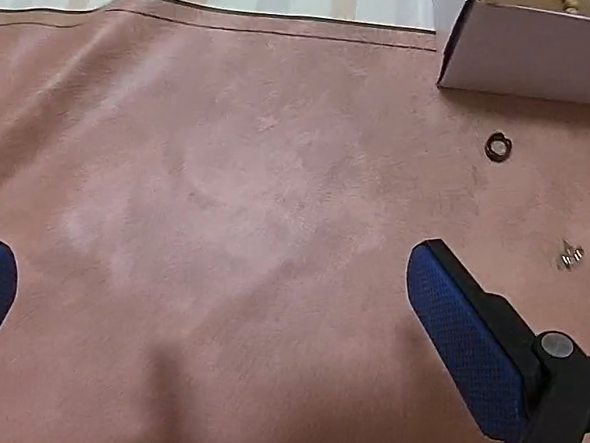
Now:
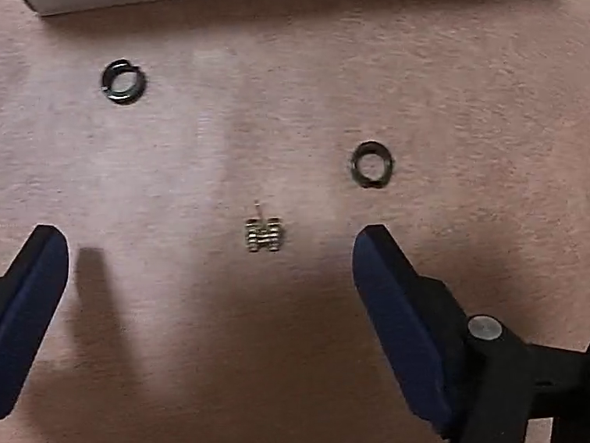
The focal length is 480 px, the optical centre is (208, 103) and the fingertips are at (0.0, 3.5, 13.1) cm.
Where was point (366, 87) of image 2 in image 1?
out of view
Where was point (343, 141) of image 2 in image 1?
out of view
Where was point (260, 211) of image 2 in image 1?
[565, 243]
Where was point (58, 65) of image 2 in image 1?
[451, 124]
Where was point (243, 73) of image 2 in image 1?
[562, 156]
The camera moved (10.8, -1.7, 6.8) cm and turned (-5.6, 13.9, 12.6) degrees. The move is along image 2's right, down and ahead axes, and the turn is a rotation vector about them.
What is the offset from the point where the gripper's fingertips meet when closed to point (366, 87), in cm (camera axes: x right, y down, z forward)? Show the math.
Same point in image 1: out of view, so can't triangulate
Estimated depth ≈ 14.4 cm
Right of the camera ≈ 4.9 cm
Down from the camera ≈ -0.5 cm
Offset = (right, down, depth) - fingertips = (4.9, -0.5, 14.4) - (0.0, 3.5, 13.1) = (4.9, -4.0, 1.3) cm
Would closing now pinch that exact spot? no
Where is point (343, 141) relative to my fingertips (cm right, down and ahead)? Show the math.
Same point in image 1: out of view, so can't triangulate
Estimated depth ≈ 13.9 cm
Right of the camera = (x - centre x) × depth / focal length = (343 - 208) × 13.9 / 480 = 3.9 cm
Down from the camera = (y - centre y) × depth / focal length = (141 - 103) × 13.9 / 480 = 1.1 cm
Offset = (right, down, depth) - fingertips = (3.9, 1.1, 13.9) - (0.0, 3.5, 13.1) = (3.9, -2.4, 0.8) cm
Would closing now pinch that exact spot? no
